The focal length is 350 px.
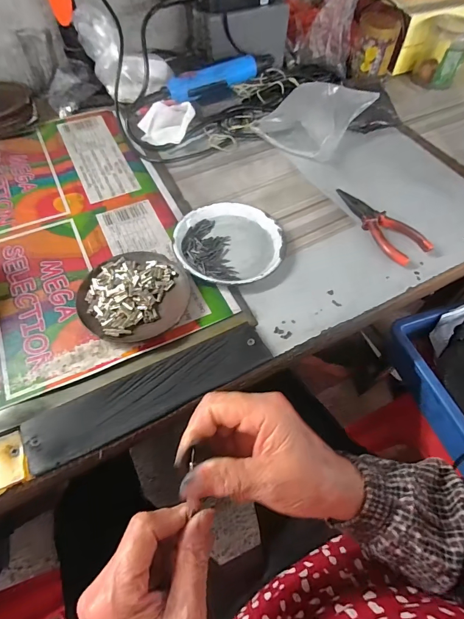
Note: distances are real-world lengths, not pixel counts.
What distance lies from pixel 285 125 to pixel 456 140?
11.72 inches

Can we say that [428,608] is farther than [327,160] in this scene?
No

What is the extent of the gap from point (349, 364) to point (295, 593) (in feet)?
2.493

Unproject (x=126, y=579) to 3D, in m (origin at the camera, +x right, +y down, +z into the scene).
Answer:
(-0.056, 0.144, 0.184)

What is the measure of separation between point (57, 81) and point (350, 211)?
0.507 metres

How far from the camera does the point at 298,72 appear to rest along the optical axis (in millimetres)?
689

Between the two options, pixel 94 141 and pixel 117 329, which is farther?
pixel 94 141

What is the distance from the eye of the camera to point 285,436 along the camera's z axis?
21.1cm

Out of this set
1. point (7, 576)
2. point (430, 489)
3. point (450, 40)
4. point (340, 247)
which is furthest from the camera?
point (7, 576)

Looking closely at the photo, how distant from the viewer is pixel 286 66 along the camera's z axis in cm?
69.5

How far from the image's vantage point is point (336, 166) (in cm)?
53.1

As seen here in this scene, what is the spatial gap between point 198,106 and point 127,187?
0.655ft

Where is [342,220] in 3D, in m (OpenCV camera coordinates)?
(0.151, -0.121, 0.472)

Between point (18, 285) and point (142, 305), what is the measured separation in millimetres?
151

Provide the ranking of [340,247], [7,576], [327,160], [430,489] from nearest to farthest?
1. [430,489]
2. [340,247]
3. [327,160]
4. [7,576]

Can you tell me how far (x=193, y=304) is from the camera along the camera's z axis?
15.14 inches

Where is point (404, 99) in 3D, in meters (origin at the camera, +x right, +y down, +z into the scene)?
(0.336, -0.409, 0.677)

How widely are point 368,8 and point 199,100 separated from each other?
0.403 m

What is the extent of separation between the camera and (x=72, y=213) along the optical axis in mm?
462

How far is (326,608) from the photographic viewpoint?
0.263 m

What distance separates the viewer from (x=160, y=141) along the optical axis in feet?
1.814

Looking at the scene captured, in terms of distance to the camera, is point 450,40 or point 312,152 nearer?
point 312,152

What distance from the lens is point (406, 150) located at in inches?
22.18
